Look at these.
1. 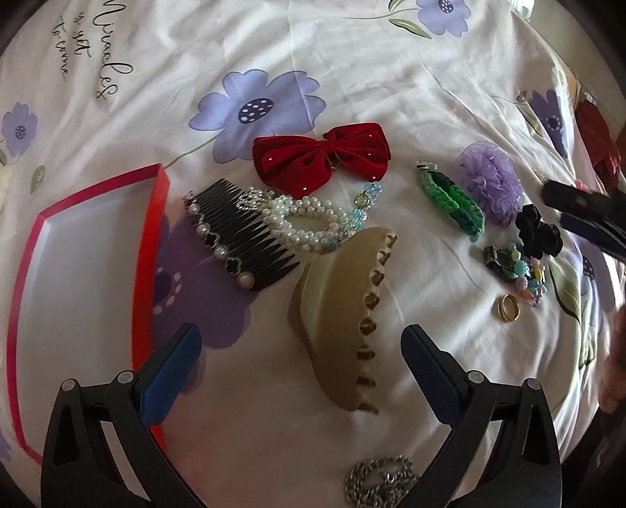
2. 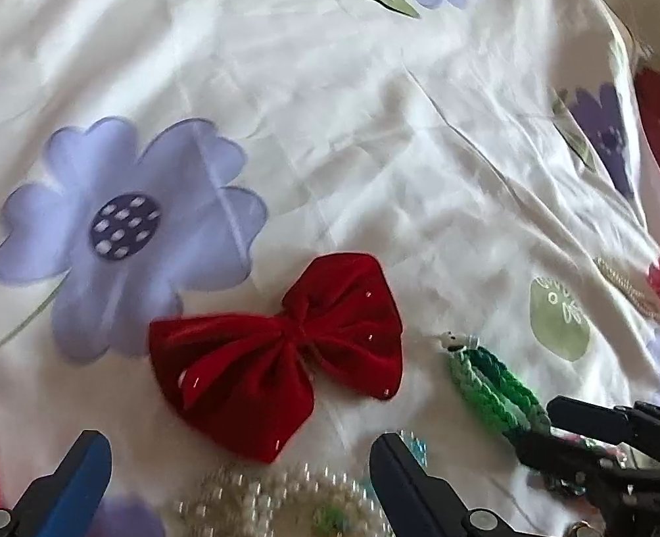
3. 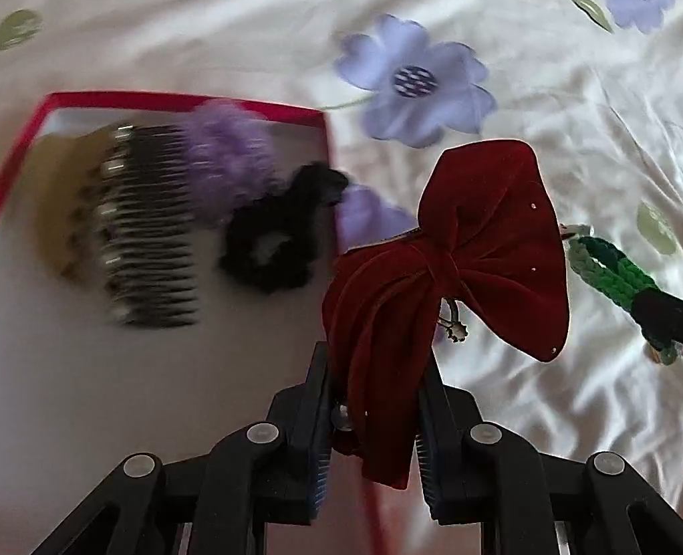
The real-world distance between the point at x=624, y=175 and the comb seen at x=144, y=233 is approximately 44.8 cm.
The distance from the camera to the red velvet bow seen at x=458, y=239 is 12.1 cm.
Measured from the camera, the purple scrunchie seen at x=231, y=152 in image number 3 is 22.6 cm away.
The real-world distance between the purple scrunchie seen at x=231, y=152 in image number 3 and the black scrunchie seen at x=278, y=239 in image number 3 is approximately 6.2 cm.
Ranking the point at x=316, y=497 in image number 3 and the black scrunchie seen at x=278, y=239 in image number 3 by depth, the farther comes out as the black scrunchie seen at x=278, y=239 in image number 3.
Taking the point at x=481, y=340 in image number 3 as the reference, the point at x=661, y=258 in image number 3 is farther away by 8.0 cm.
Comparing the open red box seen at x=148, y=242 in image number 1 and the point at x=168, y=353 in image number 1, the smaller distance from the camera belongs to the point at x=168, y=353 in image number 1.
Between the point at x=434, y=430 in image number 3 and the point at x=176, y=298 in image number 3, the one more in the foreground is the point at x=434, y=430 in image number 3.
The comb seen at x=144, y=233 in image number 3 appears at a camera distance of 18.4 cm.
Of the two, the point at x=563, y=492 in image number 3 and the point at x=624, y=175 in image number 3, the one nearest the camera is the point at x=563, y=492 in image number 3.
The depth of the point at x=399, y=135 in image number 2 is 31.6 cm.
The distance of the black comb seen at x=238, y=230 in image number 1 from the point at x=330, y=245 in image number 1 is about 6.3 cm.
